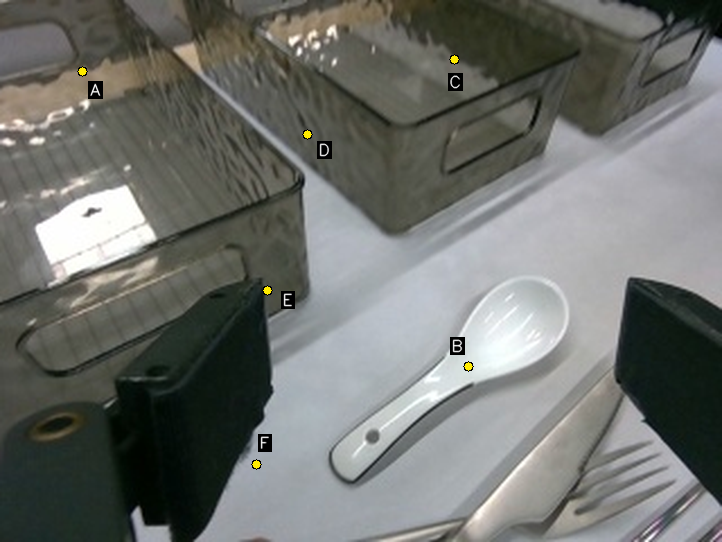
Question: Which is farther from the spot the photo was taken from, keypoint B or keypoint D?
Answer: keypoint D

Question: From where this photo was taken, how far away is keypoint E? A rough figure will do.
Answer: 24 cm

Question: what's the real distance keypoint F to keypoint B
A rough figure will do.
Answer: 10 cm

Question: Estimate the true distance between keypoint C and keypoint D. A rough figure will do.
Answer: 15 cm

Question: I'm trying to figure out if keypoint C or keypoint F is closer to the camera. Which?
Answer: keypoint F

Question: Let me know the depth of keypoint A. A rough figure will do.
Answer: 37 cm

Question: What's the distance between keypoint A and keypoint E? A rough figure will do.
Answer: 26 cm

